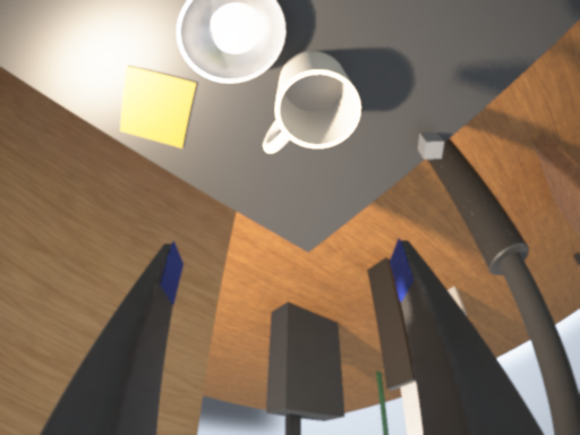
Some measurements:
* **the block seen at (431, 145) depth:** 305 millimetres
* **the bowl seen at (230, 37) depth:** 250 millimetres
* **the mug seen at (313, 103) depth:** 298 millimetres
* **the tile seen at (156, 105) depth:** 298 millimetres
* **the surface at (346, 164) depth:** 352 millimetres
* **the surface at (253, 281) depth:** 1870 millimetres
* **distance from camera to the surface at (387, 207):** 1451 millimetres
